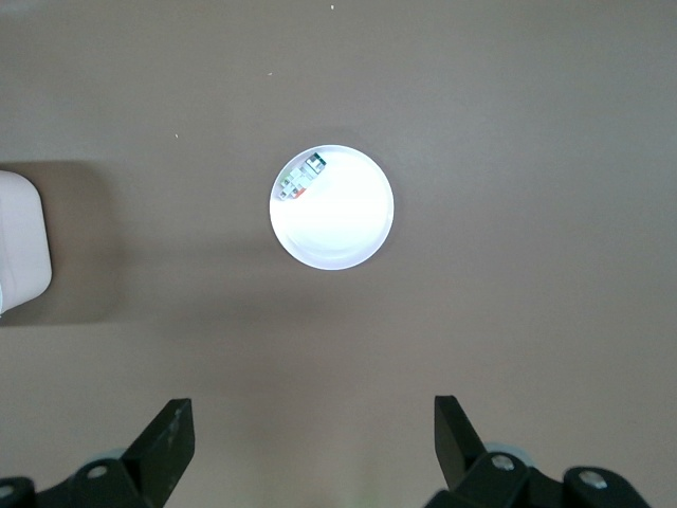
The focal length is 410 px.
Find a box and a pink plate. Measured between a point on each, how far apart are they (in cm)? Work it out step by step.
Box: pixel (22, 242), depth ≈ 57.3 cm
Pink plate: pixel (345, 228), depth ≈ 62.5 cm
Difference across the image ≈ 45.7 cm
Depth difference = 62.5 − 57.3 = 5.2 cm
Distance = √(difference across the image² + depth difference²) = √(45.7² + 5.2²) = 46.0 cm
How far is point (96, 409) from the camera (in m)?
0.686
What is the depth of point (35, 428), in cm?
69.4
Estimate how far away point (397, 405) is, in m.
0.672
